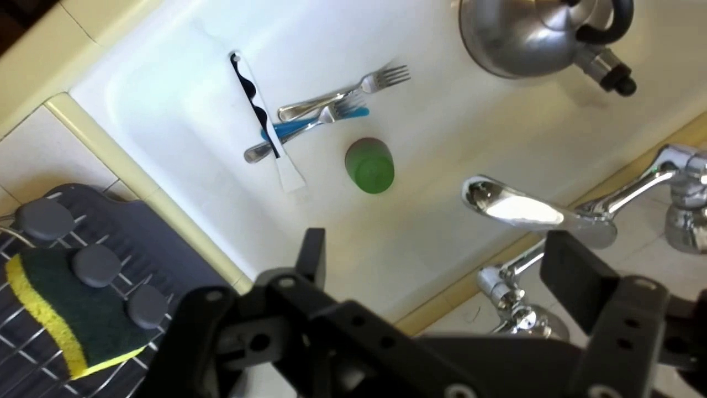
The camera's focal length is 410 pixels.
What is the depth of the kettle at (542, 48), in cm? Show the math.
Physical span ~ 18.6 cm
Endpoints: (466, 48), (608, 48)
Span in the image = 608 - 466 = 142 px
Depth = focal length * physical span / span in the image = 410 * 18.6 / 142 = 53.7 cm
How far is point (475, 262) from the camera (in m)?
0.57
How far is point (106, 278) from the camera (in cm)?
38.2
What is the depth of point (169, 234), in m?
0.48
